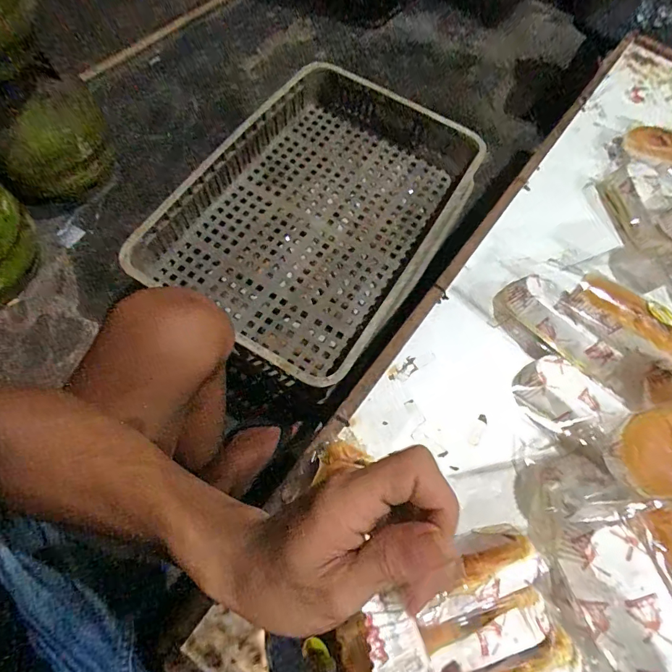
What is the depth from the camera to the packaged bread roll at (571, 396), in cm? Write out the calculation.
Edge pixels: (519, 370), (612, 435)
Real span parallel to the image plane ≈ 12.9 cm
Span in the image = √((612 - 519)² + (435 - 370)²) = 113 px
Focal length ≈ 400 px
Depth = focal length · real span / span in the image = 400 · 12.9 / 113 = 45.7 cm
